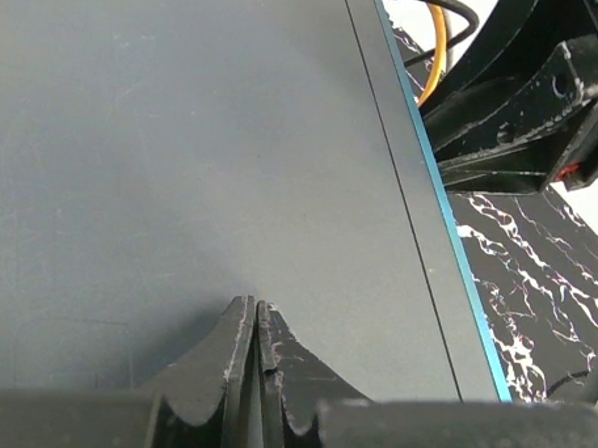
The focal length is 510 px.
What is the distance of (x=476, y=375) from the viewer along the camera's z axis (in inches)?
6.91

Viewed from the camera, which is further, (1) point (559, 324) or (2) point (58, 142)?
(1) point (559, 324)

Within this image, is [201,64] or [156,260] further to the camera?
[201,64]

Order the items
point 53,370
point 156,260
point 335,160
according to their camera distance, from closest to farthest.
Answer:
point 53,370
point 156,260
point 335,160

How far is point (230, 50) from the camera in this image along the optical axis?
0.648 ft

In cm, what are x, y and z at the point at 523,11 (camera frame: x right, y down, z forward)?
(8.3, -7.9, 19.9)

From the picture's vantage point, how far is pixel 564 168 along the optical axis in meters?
0.244

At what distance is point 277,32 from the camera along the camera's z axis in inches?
8.34

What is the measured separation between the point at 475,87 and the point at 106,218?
0.171 meters

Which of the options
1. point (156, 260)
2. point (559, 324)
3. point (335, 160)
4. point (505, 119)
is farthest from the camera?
point (559, 324)

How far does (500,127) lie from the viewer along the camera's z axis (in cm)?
22.0

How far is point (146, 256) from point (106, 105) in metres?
0.055

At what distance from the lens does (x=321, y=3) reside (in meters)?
0.230

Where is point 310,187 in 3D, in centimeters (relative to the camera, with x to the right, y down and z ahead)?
(0.4, -1.3, 18.3)

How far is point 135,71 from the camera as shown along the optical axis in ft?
0.580

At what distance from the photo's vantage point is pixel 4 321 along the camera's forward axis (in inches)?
4.88

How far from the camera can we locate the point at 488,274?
0.635 meters

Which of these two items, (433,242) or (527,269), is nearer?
(433,242)

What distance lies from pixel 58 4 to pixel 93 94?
0.132ft

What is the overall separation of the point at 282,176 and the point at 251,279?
42 mm

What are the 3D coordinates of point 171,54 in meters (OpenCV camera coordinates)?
(-0.047, -0.062, 0.186)

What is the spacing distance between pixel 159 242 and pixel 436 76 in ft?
0.834

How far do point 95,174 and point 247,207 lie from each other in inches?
1.93
